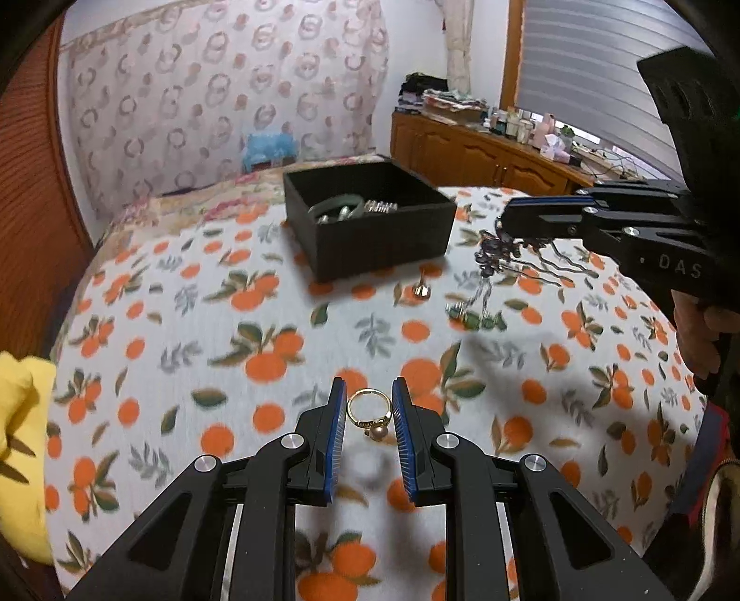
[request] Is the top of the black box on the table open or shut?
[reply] Open
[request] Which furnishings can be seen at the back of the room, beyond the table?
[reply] Patterned curtains, a wooden cabinet and a grey window blind
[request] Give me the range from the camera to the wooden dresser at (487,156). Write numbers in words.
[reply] One hundred thirty-eight centimetres.
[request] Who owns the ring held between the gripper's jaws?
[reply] The photo can't show who owns the ring.
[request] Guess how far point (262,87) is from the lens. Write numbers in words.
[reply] One hundred forty-six centimetres.
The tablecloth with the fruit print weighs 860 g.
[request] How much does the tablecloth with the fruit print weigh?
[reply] The tablecloth weighs 860 g.
